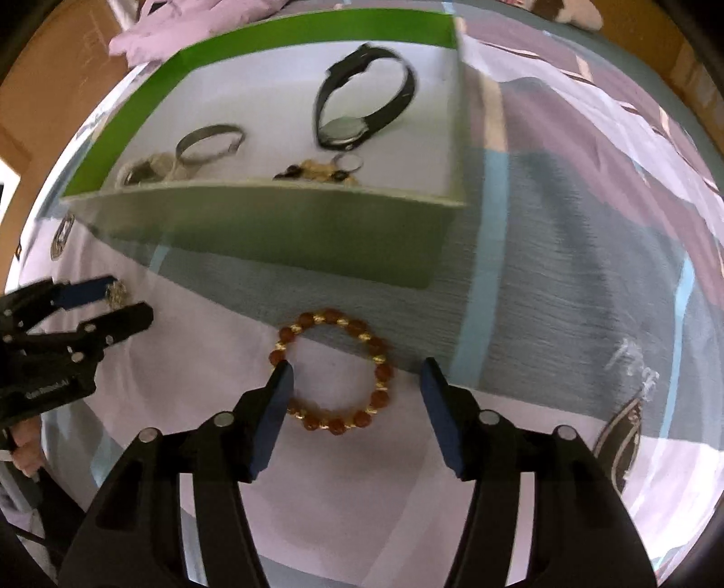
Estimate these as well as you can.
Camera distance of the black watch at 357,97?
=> 18 centimeters
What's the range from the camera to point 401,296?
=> 13 centimeters
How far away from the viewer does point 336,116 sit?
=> 18 centimeters
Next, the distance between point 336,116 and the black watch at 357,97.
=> 3 centimeters
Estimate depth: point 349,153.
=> 16 centimeters
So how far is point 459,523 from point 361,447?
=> 7 centimeters
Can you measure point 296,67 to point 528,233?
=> 25 centimeters
